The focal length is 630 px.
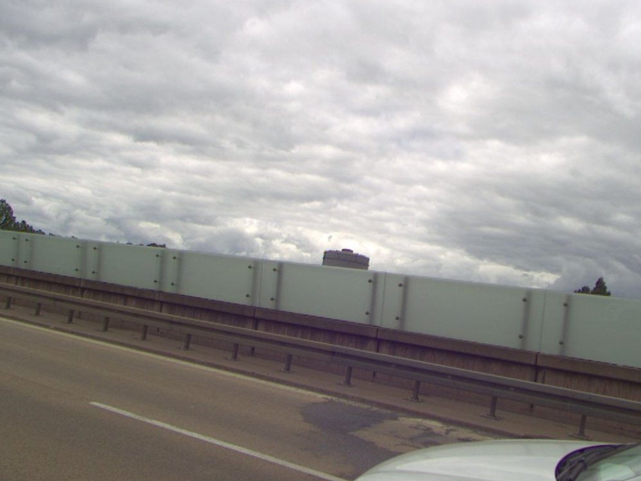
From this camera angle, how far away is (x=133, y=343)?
1321 cm

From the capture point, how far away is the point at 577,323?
989 centimetres

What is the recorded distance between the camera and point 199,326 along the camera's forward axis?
1266 cm

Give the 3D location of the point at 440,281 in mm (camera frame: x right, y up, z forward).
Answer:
(2169, -702, 11262)

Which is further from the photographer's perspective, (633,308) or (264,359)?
(264,359)

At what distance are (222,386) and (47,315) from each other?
9.30 m

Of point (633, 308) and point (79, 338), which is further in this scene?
point (79, 338)

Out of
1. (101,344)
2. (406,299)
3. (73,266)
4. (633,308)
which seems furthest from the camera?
(73,266)

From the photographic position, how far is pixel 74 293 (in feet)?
56.3

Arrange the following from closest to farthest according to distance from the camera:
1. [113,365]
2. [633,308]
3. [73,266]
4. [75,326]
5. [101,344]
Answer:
1. [633,308]
2. [113,365]
3. [101,344]
4. [75,326]
5. [73,266]

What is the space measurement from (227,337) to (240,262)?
2145mm

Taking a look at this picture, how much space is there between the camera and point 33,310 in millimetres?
17912

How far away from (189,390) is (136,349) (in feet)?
14.1

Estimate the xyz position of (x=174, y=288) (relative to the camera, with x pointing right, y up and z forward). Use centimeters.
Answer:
(-343, -111, 1504)

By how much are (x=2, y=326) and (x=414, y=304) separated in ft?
29.1

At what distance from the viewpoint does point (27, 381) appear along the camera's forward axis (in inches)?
316

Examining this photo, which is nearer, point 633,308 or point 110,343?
point 633,308

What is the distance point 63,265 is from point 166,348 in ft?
19.8

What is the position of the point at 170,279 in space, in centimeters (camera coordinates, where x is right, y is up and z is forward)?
(-353, -91, 1517)

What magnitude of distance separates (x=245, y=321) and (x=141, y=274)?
3604mm

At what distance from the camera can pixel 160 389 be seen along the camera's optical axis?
860 centimetres

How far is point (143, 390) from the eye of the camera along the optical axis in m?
8.44

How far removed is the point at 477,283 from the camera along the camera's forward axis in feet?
35.6
